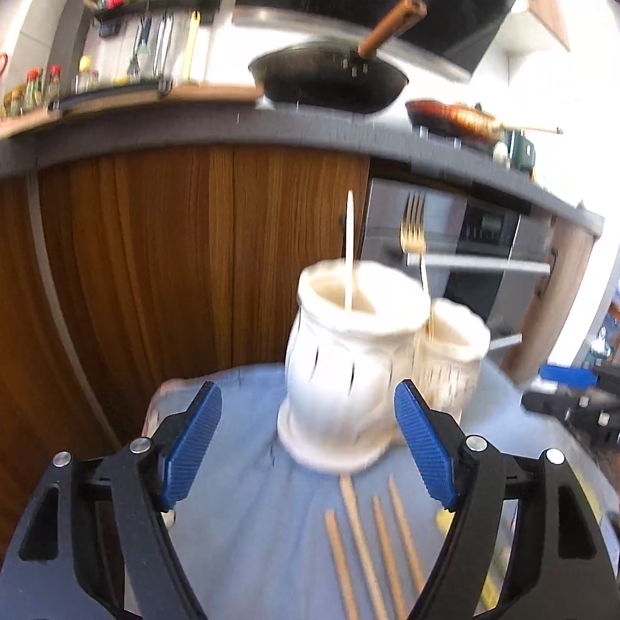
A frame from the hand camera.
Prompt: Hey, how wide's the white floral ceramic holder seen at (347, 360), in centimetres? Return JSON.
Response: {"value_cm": 8.0}

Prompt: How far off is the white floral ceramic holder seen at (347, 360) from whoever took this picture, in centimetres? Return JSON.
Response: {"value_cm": 16.4}

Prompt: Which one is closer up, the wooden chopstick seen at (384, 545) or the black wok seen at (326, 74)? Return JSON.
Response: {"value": "wooden chopstick"}

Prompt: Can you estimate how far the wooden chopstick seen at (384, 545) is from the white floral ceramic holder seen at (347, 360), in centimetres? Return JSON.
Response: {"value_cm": 15.0}

